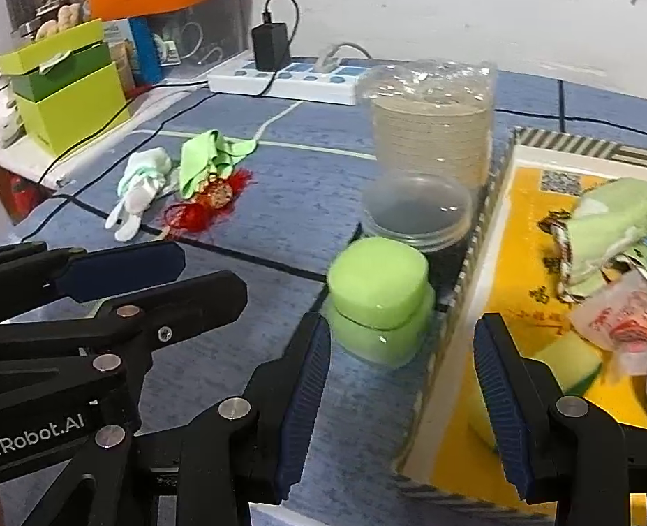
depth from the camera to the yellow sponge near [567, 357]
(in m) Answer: It's 0.171 m away.
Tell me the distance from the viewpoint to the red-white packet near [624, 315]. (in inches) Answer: Depth: 7.5 in.
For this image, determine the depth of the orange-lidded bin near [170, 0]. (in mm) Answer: Somewhere near 573 mm.
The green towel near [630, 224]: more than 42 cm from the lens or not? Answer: no
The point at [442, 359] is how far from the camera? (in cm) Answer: Approximately 21.9 cm.
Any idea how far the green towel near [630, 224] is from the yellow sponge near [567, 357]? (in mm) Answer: Approximately 88 mm.
